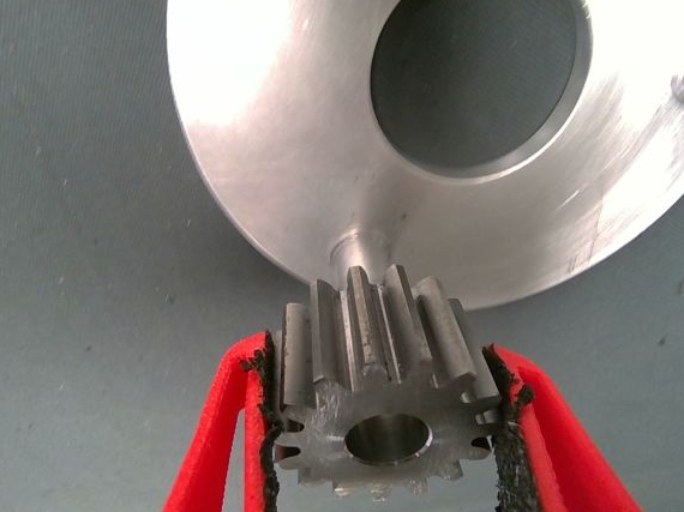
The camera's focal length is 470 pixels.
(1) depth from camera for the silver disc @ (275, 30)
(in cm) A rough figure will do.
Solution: The silver disc @ (275, 30) sits about 9 cm away.
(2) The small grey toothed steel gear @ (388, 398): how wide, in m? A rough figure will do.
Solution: I'd say 0.04 m.
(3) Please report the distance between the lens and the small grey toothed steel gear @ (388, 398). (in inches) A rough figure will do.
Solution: It's about 3 in away.
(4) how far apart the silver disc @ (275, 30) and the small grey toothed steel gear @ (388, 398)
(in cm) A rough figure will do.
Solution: That's roughly 7 cm.
